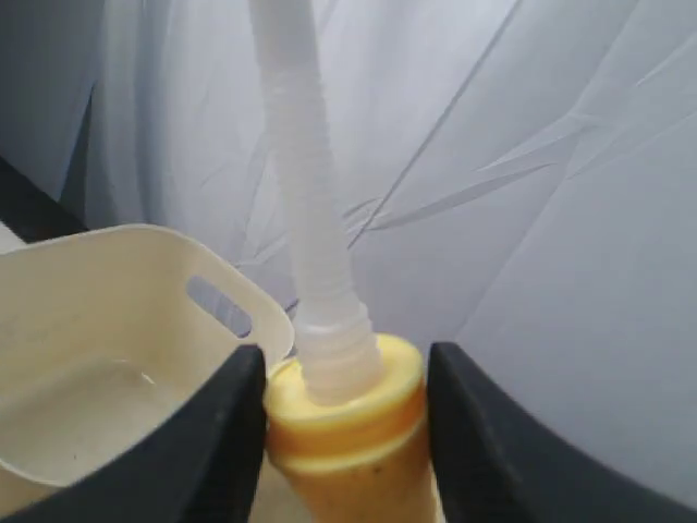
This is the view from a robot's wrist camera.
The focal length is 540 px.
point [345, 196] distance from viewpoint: 59.9 centimetres
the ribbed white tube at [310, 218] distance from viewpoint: 10.2 centimetres
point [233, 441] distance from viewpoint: 8.8 centimetres
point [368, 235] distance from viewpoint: 59.4 centimetres
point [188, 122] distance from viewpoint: 70.7 centimetres
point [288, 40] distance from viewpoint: 9.5 centimetres
